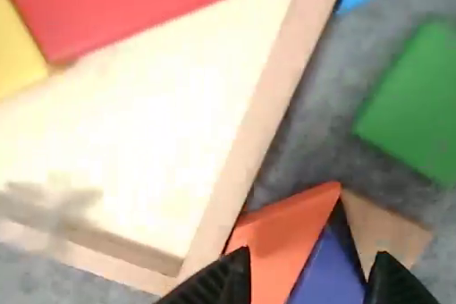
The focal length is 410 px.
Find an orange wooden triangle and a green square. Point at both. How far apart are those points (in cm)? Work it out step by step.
Orange wooden triangle: at (280, 232), depth ≈ 13.0 cm
Green square: at (437, 111), depth ≈ 10.9 cm
Gap in the image plane ≈ 5.4 cm
Depth gap = 13.0 - 10.9 = 2.1 cm
Distance = sqrt(gap in the image plane^2 + depth gap^2) = sqrt(5.4^2 + 2.1^2) = 5.8 cm
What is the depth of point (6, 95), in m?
0.110
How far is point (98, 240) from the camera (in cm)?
13.7
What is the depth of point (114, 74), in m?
0.114
